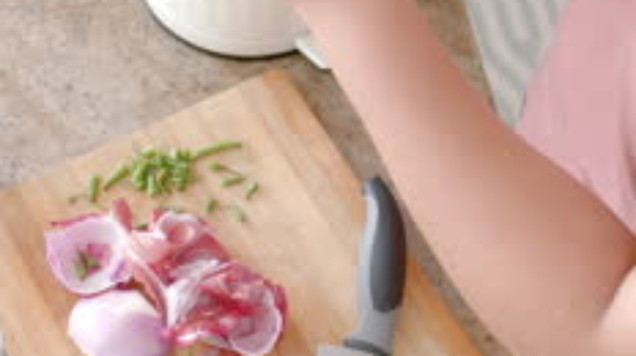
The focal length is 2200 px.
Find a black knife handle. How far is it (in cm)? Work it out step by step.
Location: (379, 272)
Opposite edges: (376, 354), (382, 182)
Size in pixels = sqrt((382 - 376)^2 + (354 - 182)^2) = 172 px
True size ≈ 10.9 cm
Distance = focal length * true size / size in pixels = 2200 * 10.9 / 172 = 139.4 cm
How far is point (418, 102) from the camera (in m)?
1.240
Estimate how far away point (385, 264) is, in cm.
139.3
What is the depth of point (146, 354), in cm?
135.9
